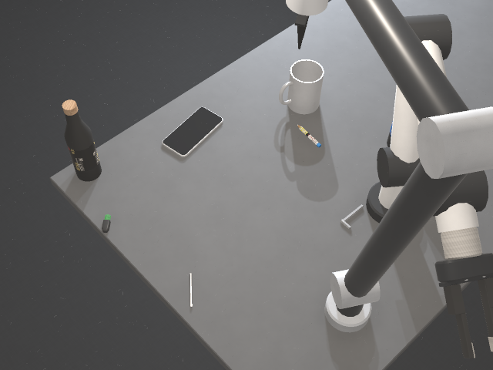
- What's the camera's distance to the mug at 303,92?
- Approximately 162 cm.
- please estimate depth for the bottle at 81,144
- Approximately 144 cm.
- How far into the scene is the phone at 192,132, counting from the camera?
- Approximately 163 cm.
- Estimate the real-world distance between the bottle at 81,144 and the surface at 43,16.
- Approximately 214 cm.
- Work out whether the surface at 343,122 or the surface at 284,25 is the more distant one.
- The surface at 284,25.
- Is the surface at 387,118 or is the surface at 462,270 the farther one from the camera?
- The surface at 387,118.
